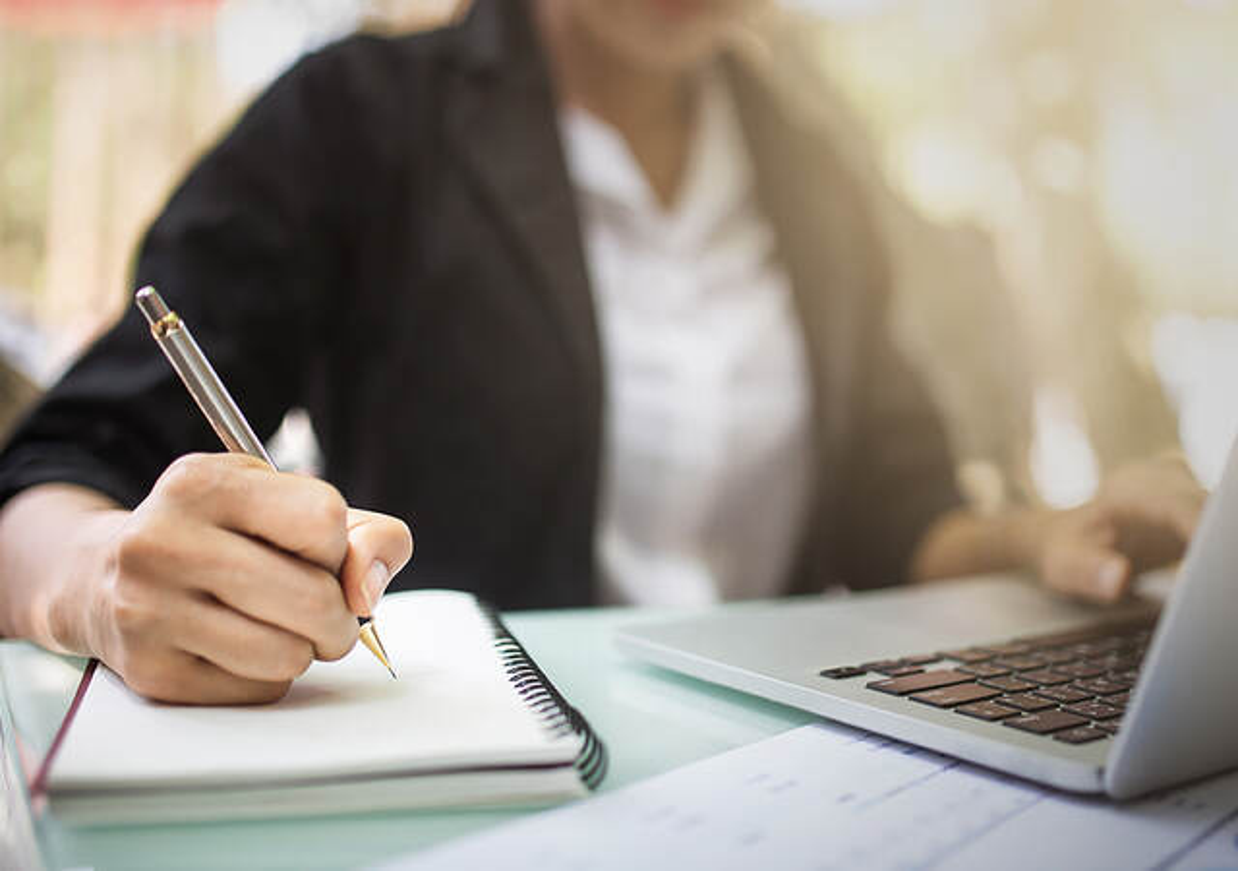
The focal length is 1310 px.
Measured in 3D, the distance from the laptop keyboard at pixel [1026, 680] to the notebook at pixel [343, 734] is 9in.
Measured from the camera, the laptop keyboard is 18in away.
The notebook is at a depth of 15in.
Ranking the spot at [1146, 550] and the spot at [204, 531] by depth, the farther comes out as the spot at [1146, 550].
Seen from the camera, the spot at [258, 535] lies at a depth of 15in.
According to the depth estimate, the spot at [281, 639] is 15in from the camera.
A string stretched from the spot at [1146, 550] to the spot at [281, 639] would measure 17in.
